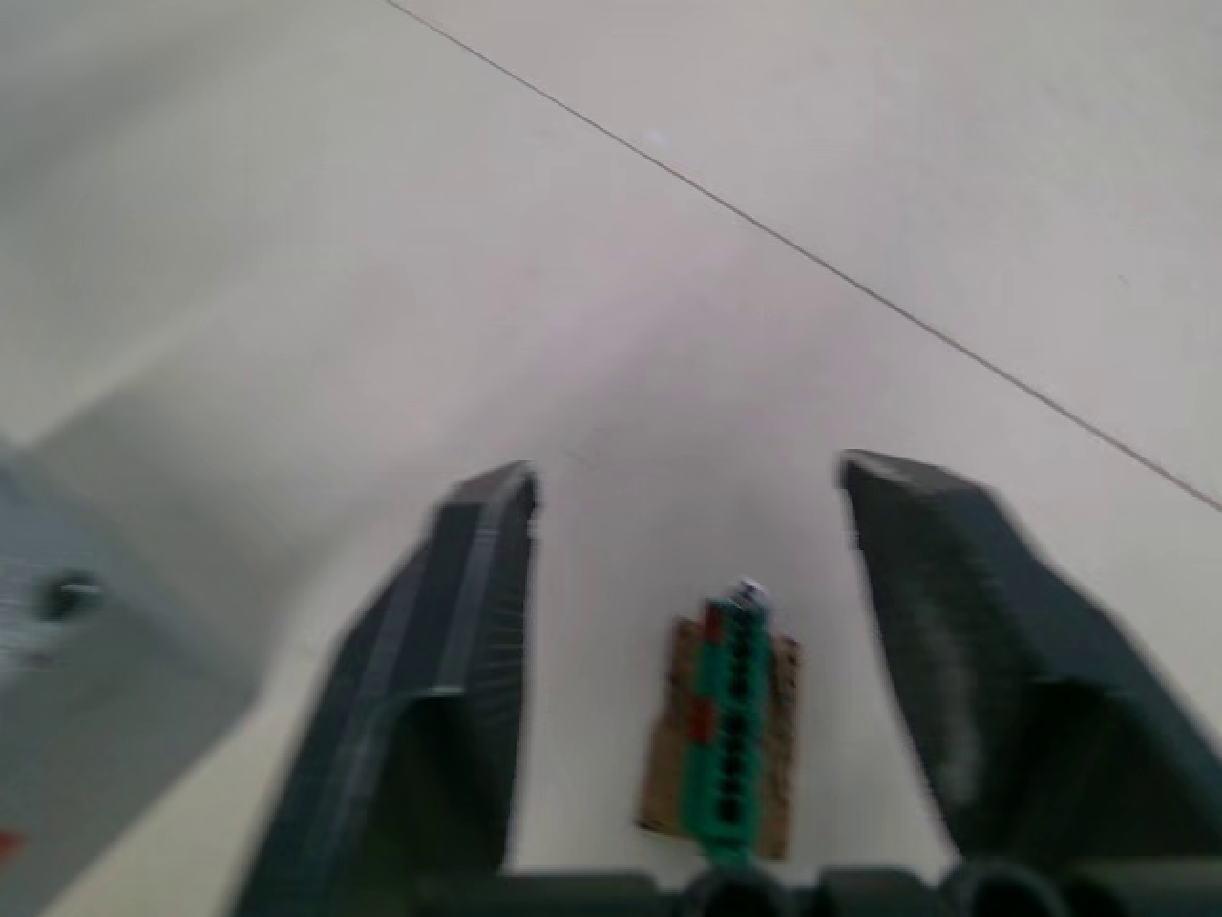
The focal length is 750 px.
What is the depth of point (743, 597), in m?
0.159
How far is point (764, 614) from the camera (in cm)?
15.7
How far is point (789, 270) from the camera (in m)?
0.221
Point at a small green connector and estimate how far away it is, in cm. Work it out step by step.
Pixel: (726, 738)
Edges: (692, 719), (764, 727)
Apparent span = √((764 − 692)² + (727 − 719)²) = 72 px
Actual span ≈ 1.4 cm
Distance from the camera = focal length × actual span ÷ apparent span = 750 × 1.4 ÷ 72 = 14.6 cm
